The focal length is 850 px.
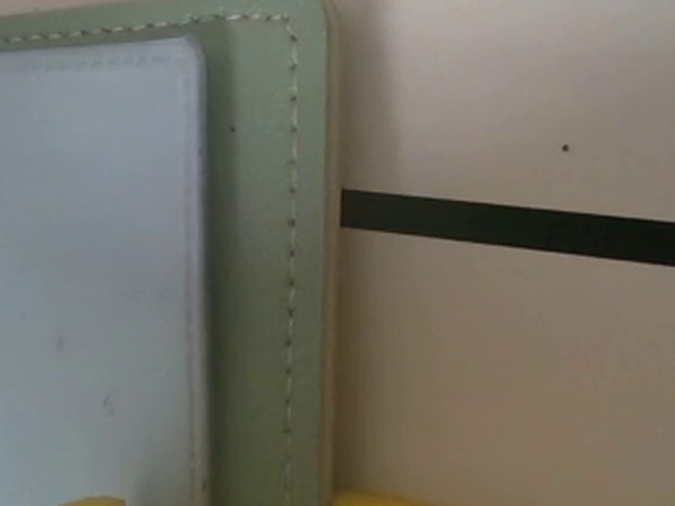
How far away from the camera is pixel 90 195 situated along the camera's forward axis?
0.09 meters

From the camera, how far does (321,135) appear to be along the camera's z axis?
0.08 meters

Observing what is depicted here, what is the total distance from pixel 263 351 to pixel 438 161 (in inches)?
1.03

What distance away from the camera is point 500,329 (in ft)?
0.28

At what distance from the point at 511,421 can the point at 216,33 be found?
0.05 meters

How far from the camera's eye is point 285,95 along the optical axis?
0.278 feet

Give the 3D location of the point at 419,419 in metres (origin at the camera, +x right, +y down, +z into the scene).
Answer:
(0.008, 0.017, 0.090)

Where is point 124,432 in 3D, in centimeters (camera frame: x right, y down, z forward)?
(-2.4, 2.0, 9.3)

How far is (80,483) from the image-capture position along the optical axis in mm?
96

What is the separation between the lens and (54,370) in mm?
95

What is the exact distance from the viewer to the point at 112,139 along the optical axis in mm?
89

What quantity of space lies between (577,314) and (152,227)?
0.141 ft

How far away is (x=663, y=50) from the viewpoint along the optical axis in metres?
0.08

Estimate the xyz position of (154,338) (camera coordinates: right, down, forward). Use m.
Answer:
(-0.020, 0.009, 0.090)

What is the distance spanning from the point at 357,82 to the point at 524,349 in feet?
0.10

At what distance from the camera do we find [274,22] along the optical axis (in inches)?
3.32

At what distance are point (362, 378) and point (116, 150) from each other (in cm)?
3.6
